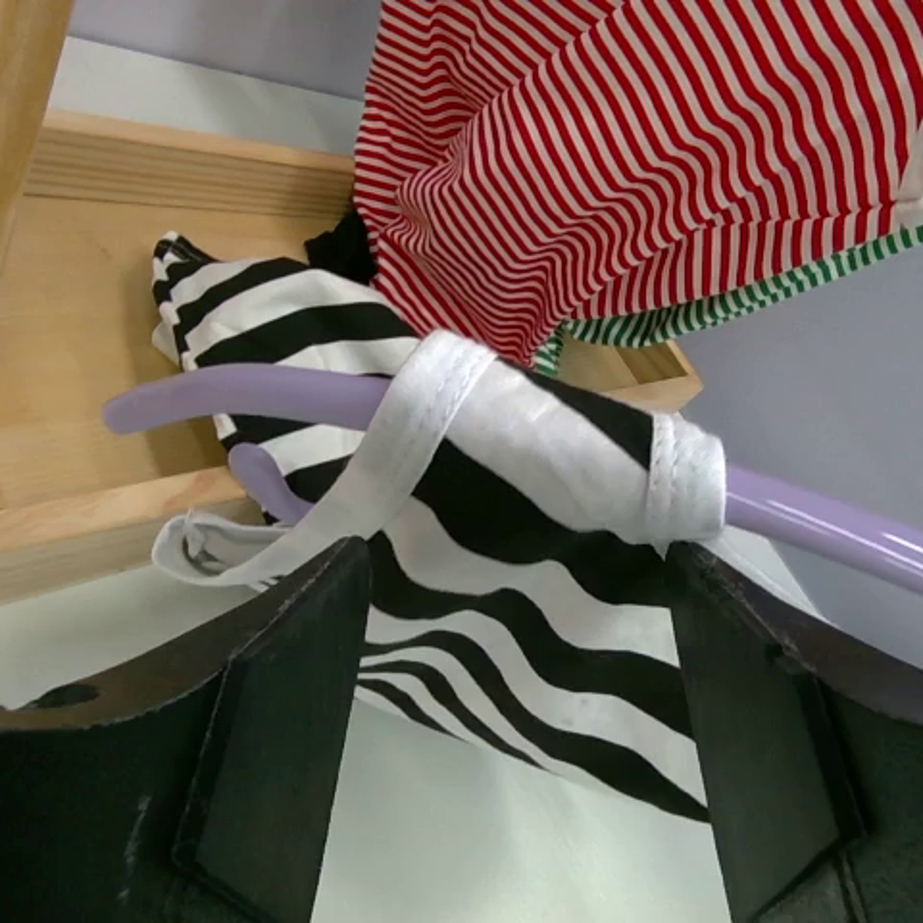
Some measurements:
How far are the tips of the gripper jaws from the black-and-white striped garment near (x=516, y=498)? around 1.7 cm
